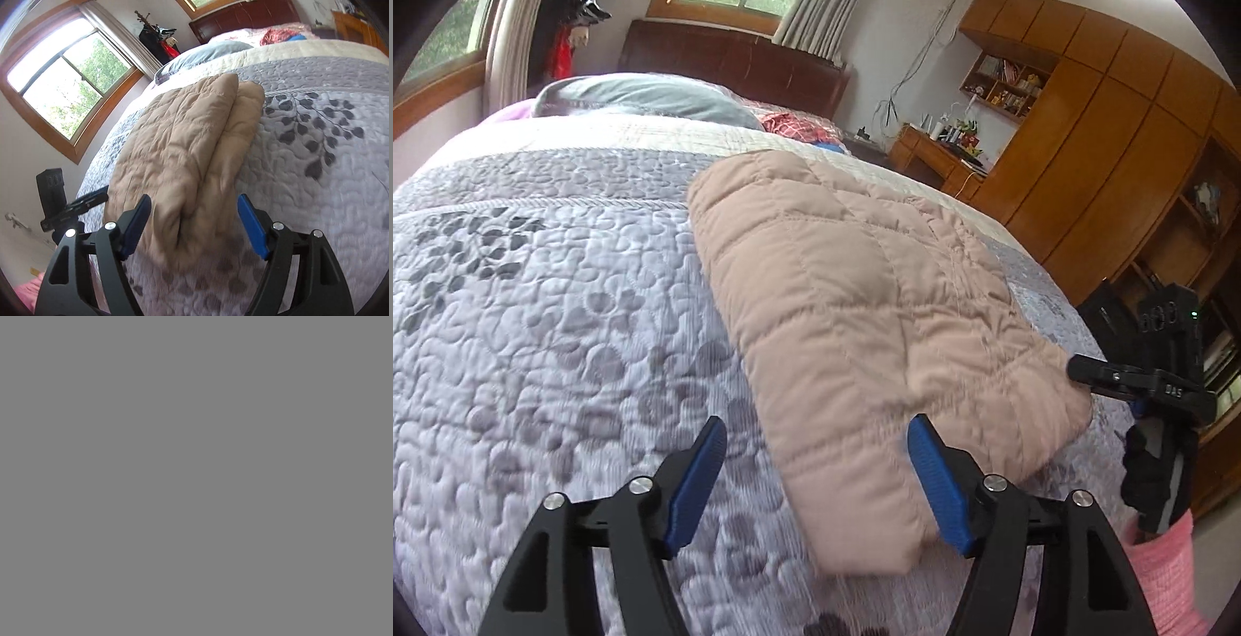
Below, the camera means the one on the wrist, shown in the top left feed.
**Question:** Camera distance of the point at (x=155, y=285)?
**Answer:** roughly 151 millimetres

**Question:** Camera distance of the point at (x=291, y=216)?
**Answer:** roughly 134 millimetres

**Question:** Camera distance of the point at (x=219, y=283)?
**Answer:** roughly 119 millimetres

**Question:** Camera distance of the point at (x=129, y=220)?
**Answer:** roughly 82 millimetres

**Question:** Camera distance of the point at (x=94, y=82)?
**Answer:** roughly 1364 millimetres

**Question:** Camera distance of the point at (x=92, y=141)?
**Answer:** roughly 1309 millimetres

